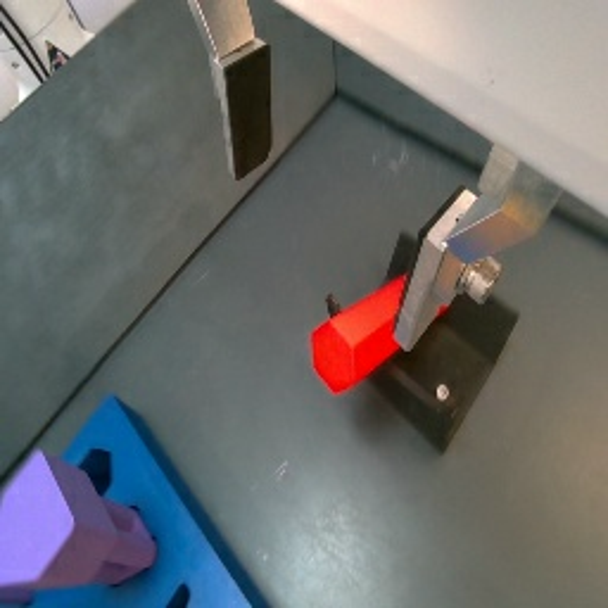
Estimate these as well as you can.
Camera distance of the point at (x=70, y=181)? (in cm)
Approximately 41.2 cm.
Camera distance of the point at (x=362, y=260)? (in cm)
Approximately 41.0 cm.
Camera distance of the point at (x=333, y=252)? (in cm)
Approximately 42.3 cm.
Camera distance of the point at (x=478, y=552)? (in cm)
Approximately 28.0 cm.
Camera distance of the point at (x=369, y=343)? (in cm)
Approximately 25.0 cm.
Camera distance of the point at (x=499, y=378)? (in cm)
Approximately 32.6 cm.
